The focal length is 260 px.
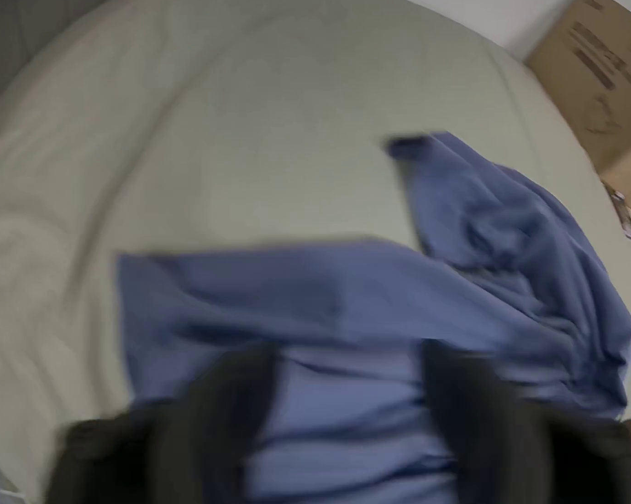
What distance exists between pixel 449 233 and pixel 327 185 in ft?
0.36

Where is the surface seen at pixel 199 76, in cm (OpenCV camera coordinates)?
(-13.4, -18.7, 22.5)

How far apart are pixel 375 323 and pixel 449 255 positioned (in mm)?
88

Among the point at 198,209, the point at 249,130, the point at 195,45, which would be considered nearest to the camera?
the point at 198,209

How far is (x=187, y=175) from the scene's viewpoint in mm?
185

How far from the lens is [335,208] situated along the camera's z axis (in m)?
0.20

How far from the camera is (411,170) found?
224 mm

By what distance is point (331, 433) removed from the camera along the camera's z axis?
121 mm

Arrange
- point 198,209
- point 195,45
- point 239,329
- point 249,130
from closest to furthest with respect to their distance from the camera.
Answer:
point 239,329 < point 198,209 < point 249,130 < point 195,45

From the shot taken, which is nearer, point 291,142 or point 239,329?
point 239,329

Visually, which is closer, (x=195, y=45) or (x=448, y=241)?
(x=448, y=241)

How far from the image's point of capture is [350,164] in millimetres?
214

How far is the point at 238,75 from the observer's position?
234mm

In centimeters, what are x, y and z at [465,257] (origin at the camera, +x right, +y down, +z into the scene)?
(11.9, 0.6, 18.3)

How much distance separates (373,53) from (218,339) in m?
0.40

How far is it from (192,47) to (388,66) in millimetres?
271

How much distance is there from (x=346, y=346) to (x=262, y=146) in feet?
0.55

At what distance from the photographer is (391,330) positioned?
0.498 ft

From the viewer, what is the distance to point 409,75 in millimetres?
293

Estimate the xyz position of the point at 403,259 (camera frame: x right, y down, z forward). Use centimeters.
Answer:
(5.7, 0.5, 16.3)

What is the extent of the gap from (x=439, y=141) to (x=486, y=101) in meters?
0.23

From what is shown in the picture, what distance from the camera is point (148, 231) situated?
0.546ft

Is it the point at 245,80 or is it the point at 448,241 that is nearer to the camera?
the point at 448,241
